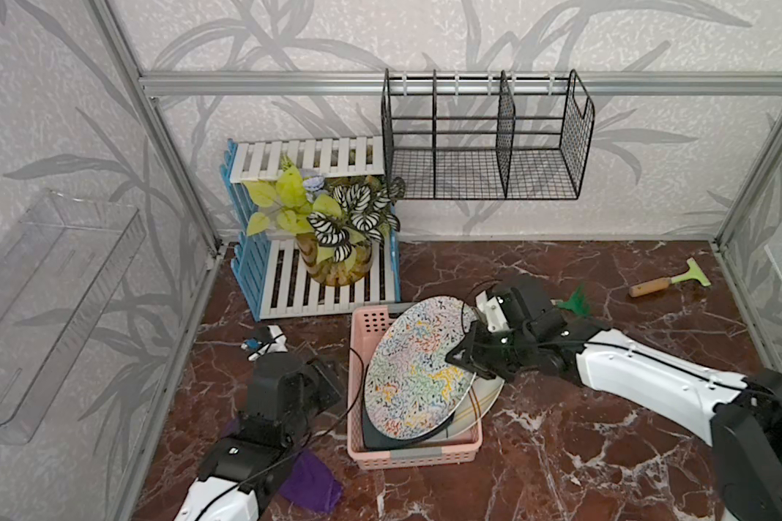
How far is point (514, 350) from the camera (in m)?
0.75
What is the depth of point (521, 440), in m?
0.93
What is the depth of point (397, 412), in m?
0.89
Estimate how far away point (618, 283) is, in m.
1.16
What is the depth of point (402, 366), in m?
0.94
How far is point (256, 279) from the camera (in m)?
1.10
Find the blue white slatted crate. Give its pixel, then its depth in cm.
(270, 280), 113.8 cm
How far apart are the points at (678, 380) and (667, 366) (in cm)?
2.3
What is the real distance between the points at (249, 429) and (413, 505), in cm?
35.4
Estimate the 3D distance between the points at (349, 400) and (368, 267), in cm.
34.9
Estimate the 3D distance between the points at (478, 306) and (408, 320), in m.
0.17
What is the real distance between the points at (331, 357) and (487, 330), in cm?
23.4
